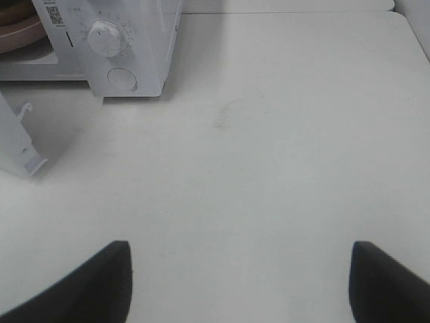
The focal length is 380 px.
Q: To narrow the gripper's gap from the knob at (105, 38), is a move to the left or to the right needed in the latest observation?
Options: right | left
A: left
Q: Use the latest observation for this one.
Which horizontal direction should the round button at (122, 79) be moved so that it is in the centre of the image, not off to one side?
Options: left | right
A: right
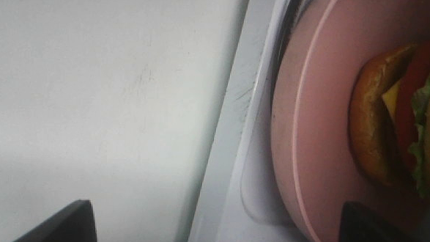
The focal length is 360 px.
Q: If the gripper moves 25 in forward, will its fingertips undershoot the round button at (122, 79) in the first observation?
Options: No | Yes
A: No
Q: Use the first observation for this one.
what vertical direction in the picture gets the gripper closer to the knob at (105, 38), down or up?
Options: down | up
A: up
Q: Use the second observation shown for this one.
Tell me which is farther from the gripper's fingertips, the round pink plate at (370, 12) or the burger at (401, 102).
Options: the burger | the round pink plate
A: the round pink plate
